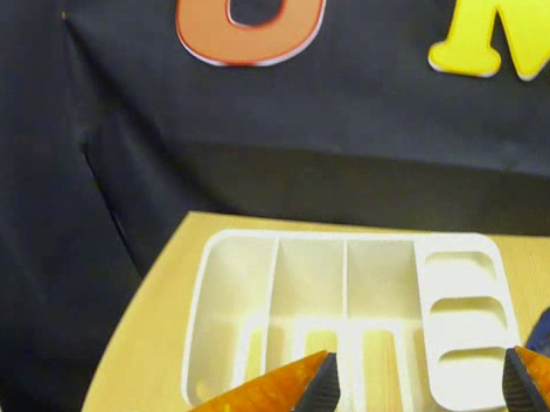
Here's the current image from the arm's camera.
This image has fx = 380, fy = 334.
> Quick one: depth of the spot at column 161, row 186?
84.3 centimeters.
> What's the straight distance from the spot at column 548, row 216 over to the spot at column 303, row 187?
48.2 centimeters.
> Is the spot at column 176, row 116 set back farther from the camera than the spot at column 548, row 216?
Yes.
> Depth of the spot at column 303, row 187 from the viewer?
70.4 centimeters.
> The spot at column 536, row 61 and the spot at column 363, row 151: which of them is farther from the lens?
The spot at column 363, row 151.
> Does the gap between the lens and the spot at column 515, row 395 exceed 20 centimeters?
No.
